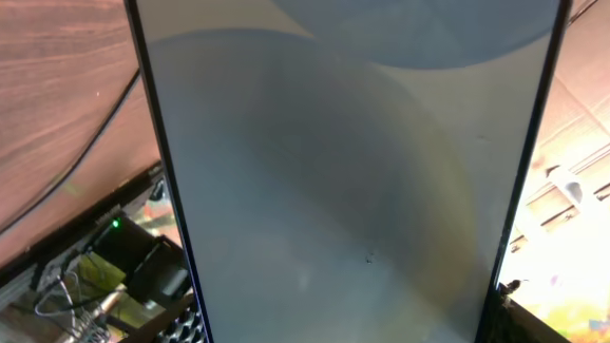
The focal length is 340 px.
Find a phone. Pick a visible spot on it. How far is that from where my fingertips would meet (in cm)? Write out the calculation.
Where the fingertips would meet: at (327, 312), depth ≈ 9.5 cm
Phone: at (341, 190), depth ≈ 7.3 cm
Ahead = object depth - fingertip depth = 7.3 - 9.5 = -2.2 cm
Right of the fingertips ≈ 0.3 cm
Down from the fingertips ≈ -3.4 cm
Total distance = √(ahead² + right² + down²) = √((-2.2)² + 0.3² + (-3.4)²) = 4.1 cm
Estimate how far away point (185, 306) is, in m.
0.083
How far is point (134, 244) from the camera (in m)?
0.458
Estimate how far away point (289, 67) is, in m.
0.063
